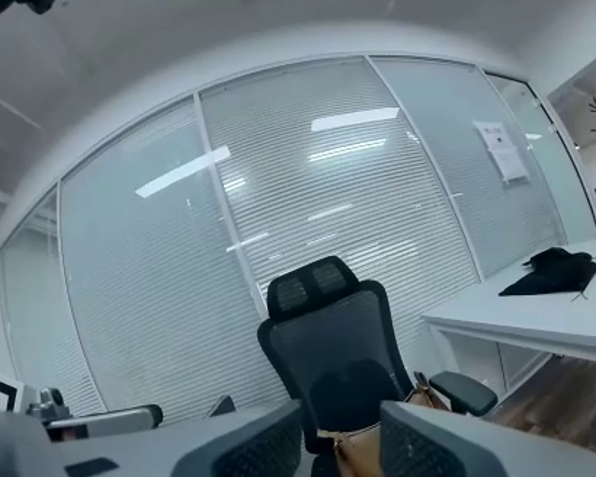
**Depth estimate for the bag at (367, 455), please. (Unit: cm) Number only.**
34.1

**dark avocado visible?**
no

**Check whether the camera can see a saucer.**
no

